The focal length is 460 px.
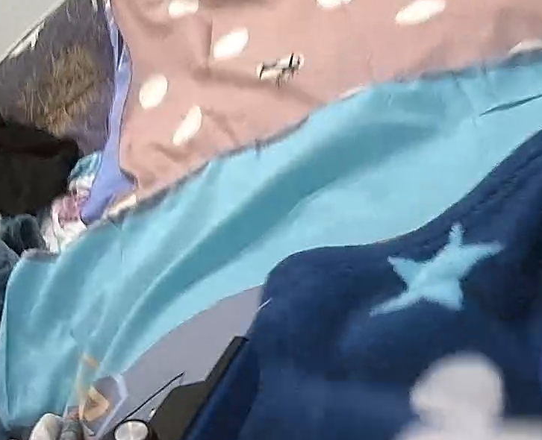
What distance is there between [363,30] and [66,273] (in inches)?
20.54

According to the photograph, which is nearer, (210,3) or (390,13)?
(390,13)

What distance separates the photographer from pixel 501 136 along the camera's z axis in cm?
39.0

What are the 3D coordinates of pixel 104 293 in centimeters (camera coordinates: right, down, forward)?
(-20.6, 8.5, 52.8)

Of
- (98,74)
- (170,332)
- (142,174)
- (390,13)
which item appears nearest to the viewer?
(170,332)

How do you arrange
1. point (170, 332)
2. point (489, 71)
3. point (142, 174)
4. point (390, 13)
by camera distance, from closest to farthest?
point (170, 332) < point (489, 71) < point (390, 13) < point (142, 174)

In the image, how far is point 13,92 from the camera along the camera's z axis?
106.1cm

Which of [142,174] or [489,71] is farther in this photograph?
[142,174]

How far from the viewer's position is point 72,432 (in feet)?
1.26

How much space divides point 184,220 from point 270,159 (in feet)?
0.38

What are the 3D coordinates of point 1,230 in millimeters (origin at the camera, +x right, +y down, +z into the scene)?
(-509, 18, 746)

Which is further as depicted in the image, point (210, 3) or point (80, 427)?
point (210, 3)

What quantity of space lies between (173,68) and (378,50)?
44.3cm

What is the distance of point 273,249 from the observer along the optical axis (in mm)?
411

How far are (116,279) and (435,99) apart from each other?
1.343 feet

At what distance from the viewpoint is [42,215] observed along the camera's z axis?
32.73 inches

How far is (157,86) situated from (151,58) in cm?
7.7

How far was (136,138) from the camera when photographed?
0.80 metres

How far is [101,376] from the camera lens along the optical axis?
445mm

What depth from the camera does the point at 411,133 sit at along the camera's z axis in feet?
1.42

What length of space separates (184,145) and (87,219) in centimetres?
20.4

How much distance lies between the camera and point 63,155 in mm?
883

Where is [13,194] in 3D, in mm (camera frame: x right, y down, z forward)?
(-540, -51, 838)
